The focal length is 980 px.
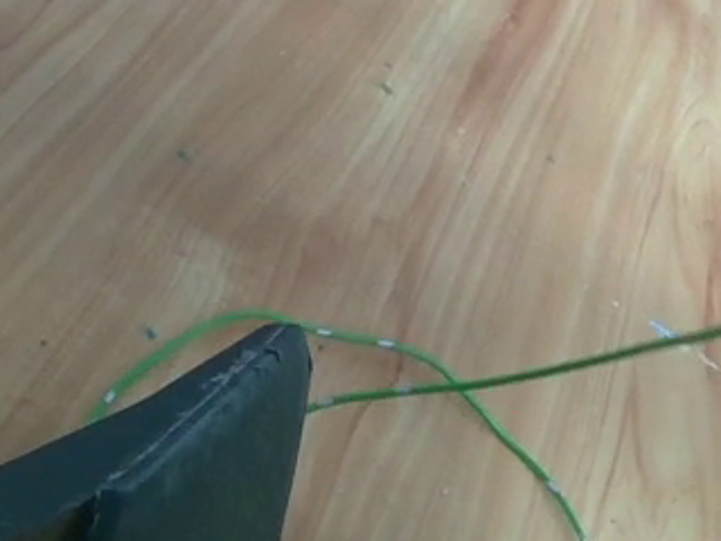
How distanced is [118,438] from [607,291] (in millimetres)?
182

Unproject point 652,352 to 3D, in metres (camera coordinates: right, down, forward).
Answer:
(0.079, 0.022, 0.257)

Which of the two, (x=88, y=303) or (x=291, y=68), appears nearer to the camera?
(x=88, y=303)

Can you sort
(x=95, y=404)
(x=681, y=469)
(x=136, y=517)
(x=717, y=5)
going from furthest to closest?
1. (x=717, y=5)
2. (x=681, y=469)
3. (x=95, y=404)
4. (x=136, y=517)

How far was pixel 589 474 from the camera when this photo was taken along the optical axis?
22.5 centimetres

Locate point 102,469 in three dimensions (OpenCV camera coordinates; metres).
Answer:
(-0.024, 0.019, 0.096)

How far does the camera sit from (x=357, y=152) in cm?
24.8

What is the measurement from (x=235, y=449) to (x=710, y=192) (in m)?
0.237

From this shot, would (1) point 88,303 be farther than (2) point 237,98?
No

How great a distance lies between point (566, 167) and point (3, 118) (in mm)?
152

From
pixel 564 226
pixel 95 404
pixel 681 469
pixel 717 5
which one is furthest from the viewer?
pixel 717 5

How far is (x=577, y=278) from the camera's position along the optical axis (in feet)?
0.854

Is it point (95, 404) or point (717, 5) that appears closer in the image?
point (95, 404)

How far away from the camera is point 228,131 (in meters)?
0.233

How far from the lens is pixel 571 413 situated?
233mm

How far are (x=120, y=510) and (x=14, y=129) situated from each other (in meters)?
0.139

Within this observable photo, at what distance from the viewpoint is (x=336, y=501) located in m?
0.195

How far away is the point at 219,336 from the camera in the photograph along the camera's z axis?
0.669 feet

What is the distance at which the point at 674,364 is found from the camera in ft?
0.847

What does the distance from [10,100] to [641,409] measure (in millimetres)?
162

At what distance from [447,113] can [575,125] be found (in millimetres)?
49

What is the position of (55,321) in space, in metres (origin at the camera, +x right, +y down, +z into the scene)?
(-0.055, 0.009, 0.191)

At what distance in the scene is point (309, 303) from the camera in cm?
21.8
